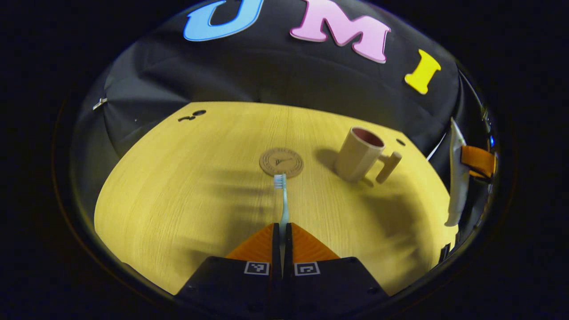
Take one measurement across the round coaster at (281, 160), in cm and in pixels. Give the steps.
Physical span ≈ 9.1 cm
Opposite edges: (259, 159), (303, 165)
Span in the image = √((303 − 259)² + (165 − 159)²) = 44 px
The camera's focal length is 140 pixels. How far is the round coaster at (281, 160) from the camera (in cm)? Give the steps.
Depth = focal length × physical span ÷ span in the image = 140 × 9.1 ÷ 44 = 29.0 cm
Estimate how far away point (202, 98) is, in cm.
49.6
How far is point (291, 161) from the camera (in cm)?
29.6
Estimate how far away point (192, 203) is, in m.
0.182
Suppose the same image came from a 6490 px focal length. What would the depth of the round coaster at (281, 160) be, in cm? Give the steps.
Depth = focal length × physical span ÷ span in the image = 6490 × 9.1 ÷ 44 = 1342.2 cm
